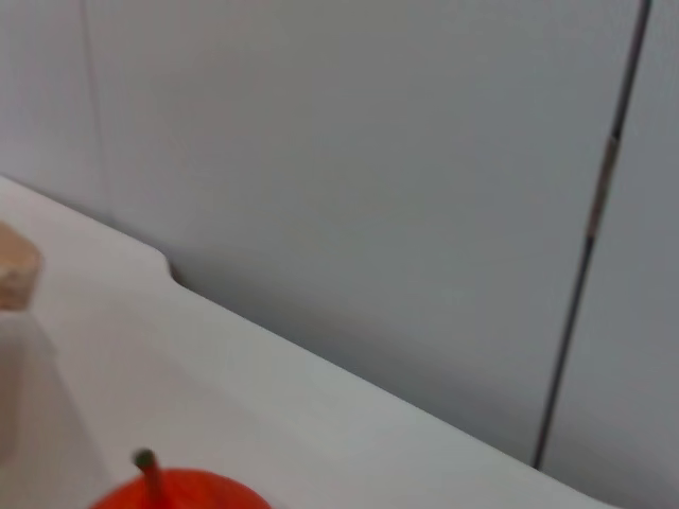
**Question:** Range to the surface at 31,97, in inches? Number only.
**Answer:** 22.6

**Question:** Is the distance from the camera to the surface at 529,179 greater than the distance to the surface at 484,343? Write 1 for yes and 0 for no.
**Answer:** 0

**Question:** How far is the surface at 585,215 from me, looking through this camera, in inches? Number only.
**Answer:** 11.6

